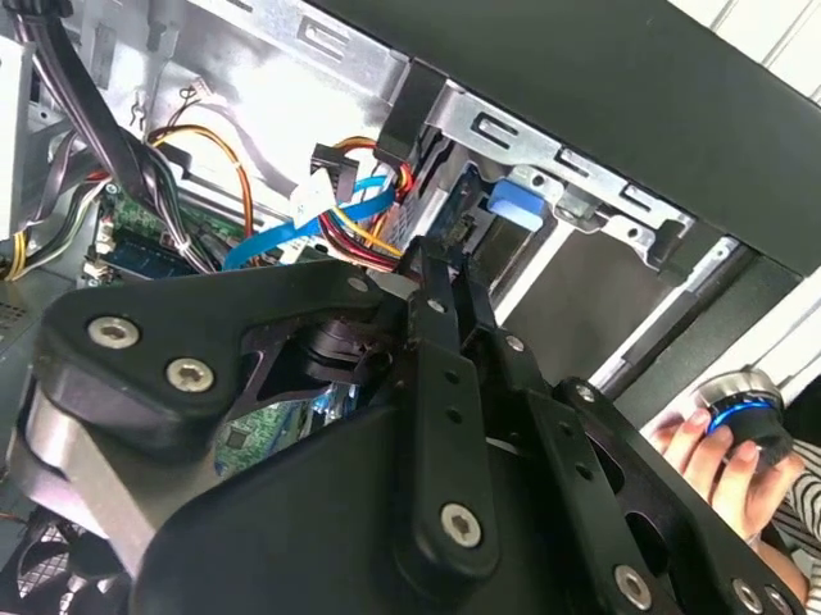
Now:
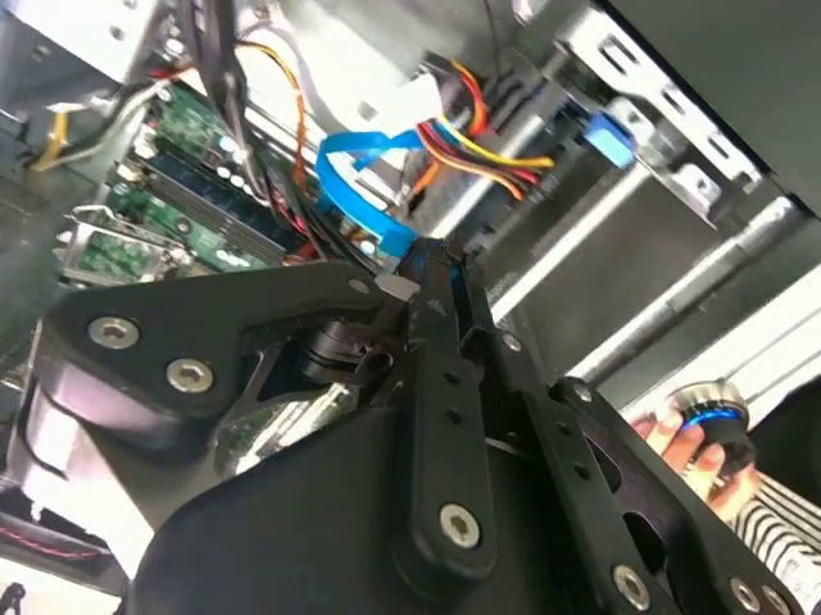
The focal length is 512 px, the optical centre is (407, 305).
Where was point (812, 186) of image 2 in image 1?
[750, 225]
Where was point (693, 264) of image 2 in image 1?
[644, 312]
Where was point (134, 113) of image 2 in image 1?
[89, 209]
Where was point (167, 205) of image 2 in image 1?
hidden
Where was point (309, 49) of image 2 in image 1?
[244, 117]
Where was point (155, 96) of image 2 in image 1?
[104, 192]
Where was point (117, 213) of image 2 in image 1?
hidden
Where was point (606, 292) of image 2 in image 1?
[575, 331]
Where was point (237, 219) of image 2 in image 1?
hidden
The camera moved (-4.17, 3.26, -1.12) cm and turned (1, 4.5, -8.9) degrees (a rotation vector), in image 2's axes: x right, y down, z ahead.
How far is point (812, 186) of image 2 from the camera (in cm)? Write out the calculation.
Match in image 1: (750, 225)
Lens distortion: small
With the camera's turn undone = (750, 225) rotated by (-1, -4.5, 8.9) degrees = (701, 286)
Parallax in x = 701 - 812 = -111 px
Pixels from centre = 701 - 407 = 294 px
Depth = (focal length * move right - pixels from centre * move ahead) / parallax = (512 * (-4.17) - 294 * (-1.12)) / (-111) = (-2135.04 - (-329.28)) / (-111) = -1805.76 / (-111) = 16.3 cm
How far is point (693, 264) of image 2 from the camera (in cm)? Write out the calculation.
Match in image 1: (644, 312)
Lens distortion: small
With the camera's turn undone = (644, 312) rotated by (-1, -4.5, 8.9) degrees = (593, 353)
Parallax in x = 593 - 693 = -100 px
Pixels from centre = 593 - 407 = 186 px
Depth = (focal length * move right - pixels from centre * move ahead) / parallax = (512 * (-4.17) - 186 * (-1.12)) / (-100) = (-2135.04 - (-208.32)) / (-100) = -1926.72 / (-100) = 19.3 cm
